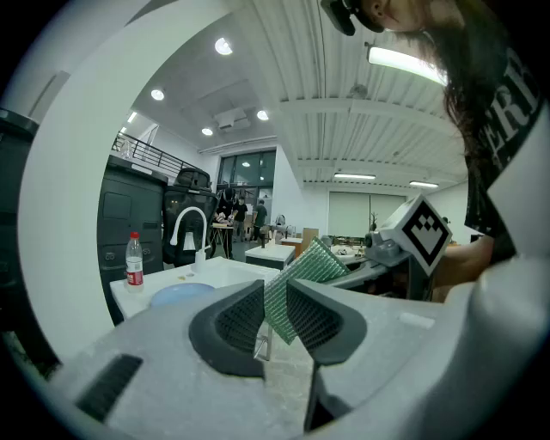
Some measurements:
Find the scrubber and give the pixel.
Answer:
x=314, y=264
